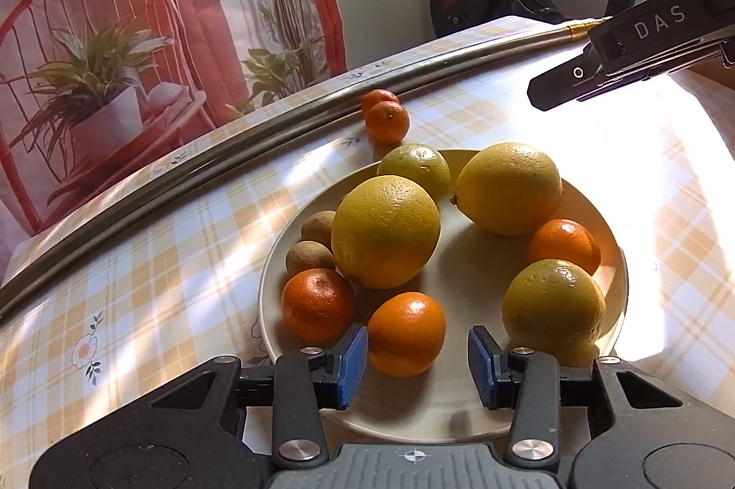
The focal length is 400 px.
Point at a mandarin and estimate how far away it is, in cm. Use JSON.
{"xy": [405, 335], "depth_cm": 14.8}
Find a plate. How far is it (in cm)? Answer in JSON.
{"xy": [616, 253], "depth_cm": 19.0}
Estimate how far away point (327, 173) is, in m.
0.323
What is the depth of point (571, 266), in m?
0.162
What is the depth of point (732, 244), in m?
0.211
